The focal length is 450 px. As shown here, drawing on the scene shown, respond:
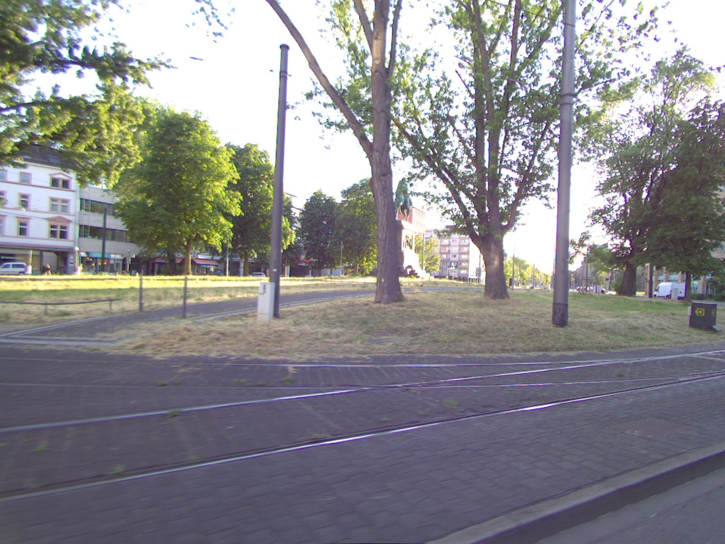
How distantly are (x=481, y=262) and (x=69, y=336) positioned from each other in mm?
14695

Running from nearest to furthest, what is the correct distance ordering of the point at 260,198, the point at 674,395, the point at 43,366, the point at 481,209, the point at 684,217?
the point at 674,395 < the point at 43,366 < the point at 481,209 < the point at 684,217 < the point at 260,198

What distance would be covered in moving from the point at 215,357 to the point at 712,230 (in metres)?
34.6

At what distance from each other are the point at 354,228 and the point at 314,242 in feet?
28.0

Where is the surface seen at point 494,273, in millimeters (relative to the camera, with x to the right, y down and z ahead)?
(5522, 61, 18489)

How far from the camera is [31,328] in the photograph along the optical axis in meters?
10.1

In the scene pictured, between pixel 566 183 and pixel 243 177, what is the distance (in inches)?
1675

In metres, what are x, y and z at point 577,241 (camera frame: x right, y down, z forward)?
(15.52, -2.11, 31.64)

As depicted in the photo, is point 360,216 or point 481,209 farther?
point 360,216

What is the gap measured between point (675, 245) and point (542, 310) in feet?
72.2

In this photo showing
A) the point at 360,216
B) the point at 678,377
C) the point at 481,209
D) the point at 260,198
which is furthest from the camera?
the point at 360,216

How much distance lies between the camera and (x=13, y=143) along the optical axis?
28.9 m

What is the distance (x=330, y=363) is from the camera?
26.7 ft

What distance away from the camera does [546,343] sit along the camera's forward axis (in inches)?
404

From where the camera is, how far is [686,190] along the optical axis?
1296 inches

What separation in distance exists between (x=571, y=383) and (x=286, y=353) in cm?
504

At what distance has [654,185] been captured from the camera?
4082cm

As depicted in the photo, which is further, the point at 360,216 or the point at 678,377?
the point at 360,216

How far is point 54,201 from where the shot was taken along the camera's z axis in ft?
225

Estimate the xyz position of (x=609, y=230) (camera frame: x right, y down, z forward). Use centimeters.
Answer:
(2195, -352, 3894)

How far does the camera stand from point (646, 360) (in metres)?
9.91

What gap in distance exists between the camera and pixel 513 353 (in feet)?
30.4

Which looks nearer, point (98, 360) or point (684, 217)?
point (98, 360)
